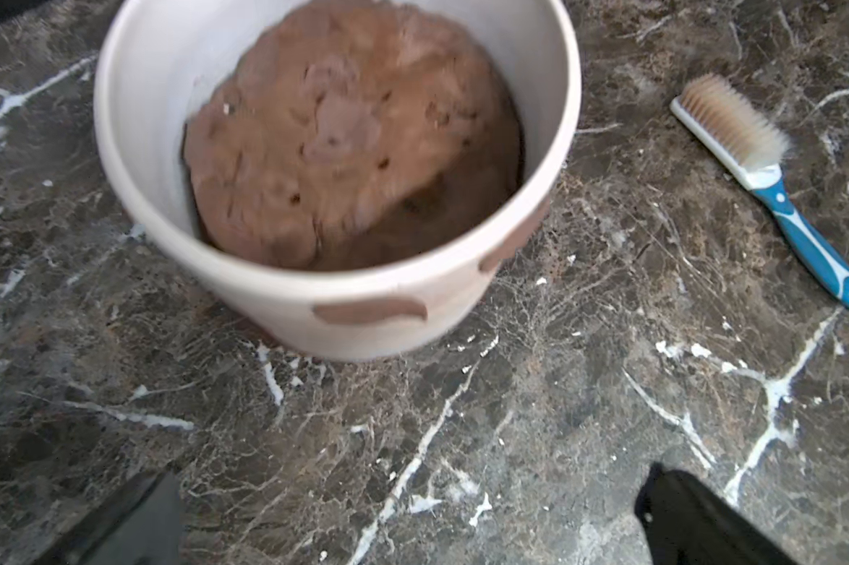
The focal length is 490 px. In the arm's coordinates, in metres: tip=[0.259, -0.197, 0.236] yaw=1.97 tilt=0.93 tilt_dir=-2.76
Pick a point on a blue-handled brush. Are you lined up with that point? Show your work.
Blue-handled brush: at (748, 144)
Where the gripper would land if lowered straight down: (401, 481)
Offset right in the picture ≈ 0.256 m
Offset up in the picture ≈ 0.209 m
Picture right, in the arm's axes = (cos(yaw), sin(yaw)) = (cos(1.97), sin(1.97)) = (-0.389, 0.921)
Picture up, in the arm's axes = (-sin(yaw), cos(yaw)) = (-0.921, -0.389)
Move = offset right * picture right + offset up * picture up = 0.256 * (-0.389, 0.921) + 0.209 * (-0.921, -0.389) = (-0.292, 0.154) m
Target = tip + move = (0.259, -0.197) + (-0.292, 0.154) = (-0.033, -0.043) m
Length of the move = sqrt((-0.292)^2 + 0.154^2) = 0.330 m
Lined up (within 0.02 m)? 0.330 >= 0.02, so no
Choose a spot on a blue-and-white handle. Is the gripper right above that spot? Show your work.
Blue-and-white handle: at (810, 246)
Where the gripper would land if lowered straight down: (401, 481)
Offset right in the picture ≈ 0.296 m
Offset up in the picture ≈ 0.141 m
Picture right, in the arm's axes = (cos(yaw), sin(yaw)) = (cos(1.97), sin(1.97)) = (-0.389, 0.921)
Picture up, in the arm's axes = (-sin(yaw), cos(yaw)) = (-0.921, -0.389)
Move = offset right * picture right + offset up * picture up = 0.296 * (-0.389, 0.921) + 0.141 * (-0.921, -0.389) = (-0.245, 0.218) m
Target = tip + move = (0.259, -0.197) + (-0.245, 0.218) = (0.014, 0.021) m
Length of the move = sqrt((-0.245)^2 + 0.218^2) = 0.328 m
Lined up (within 0.02 m)? 0.328 >= 0.02, so no
